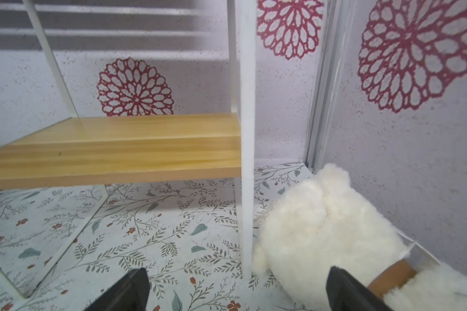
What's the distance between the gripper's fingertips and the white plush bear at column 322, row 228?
Around 6.0 in.
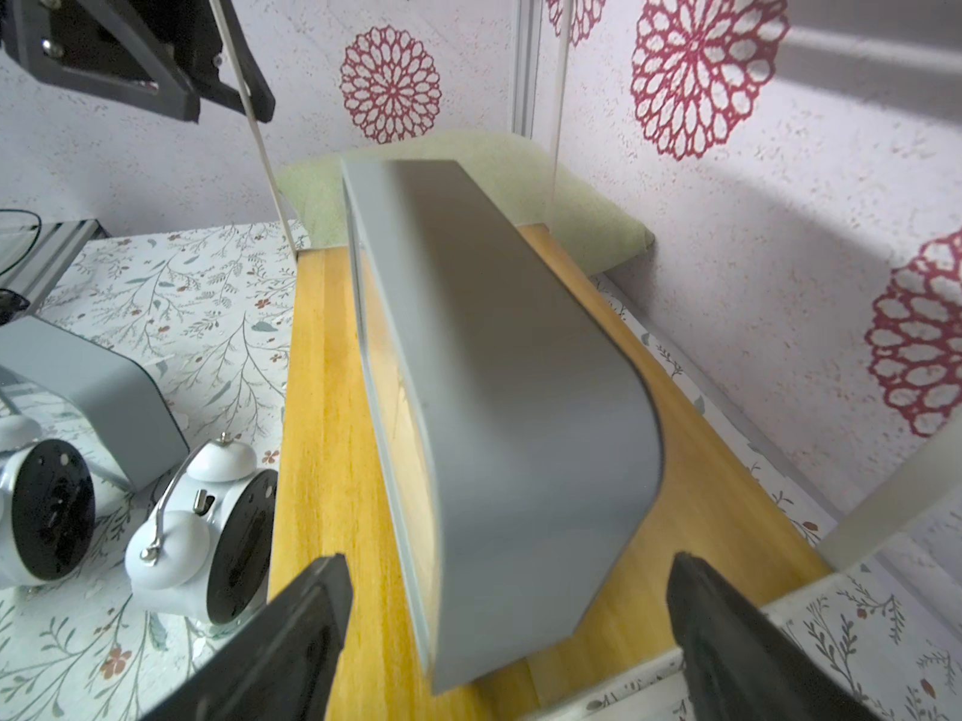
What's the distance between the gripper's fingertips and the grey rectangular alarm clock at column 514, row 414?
Around 2.0 in.
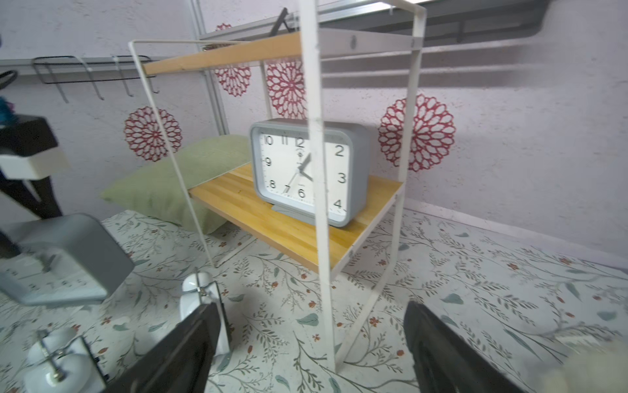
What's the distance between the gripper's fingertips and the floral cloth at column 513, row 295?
Around 16.1 in.
